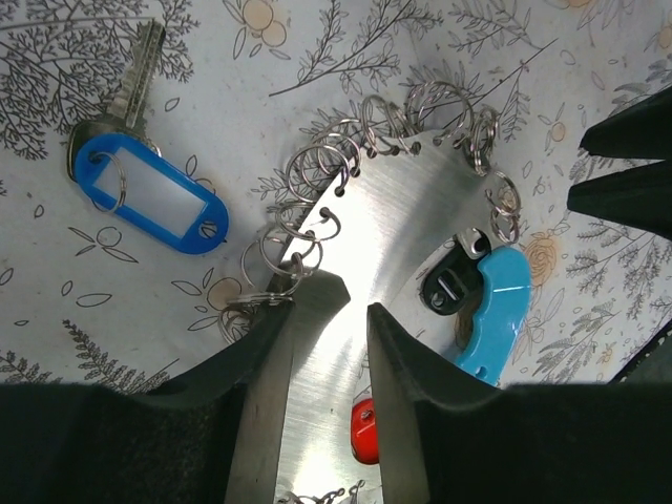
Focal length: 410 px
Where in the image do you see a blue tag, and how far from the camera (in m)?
(159,200), 0.129 m
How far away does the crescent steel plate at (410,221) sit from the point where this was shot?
roughly 0.170 m
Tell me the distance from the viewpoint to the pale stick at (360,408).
I can't see the pale stick here.
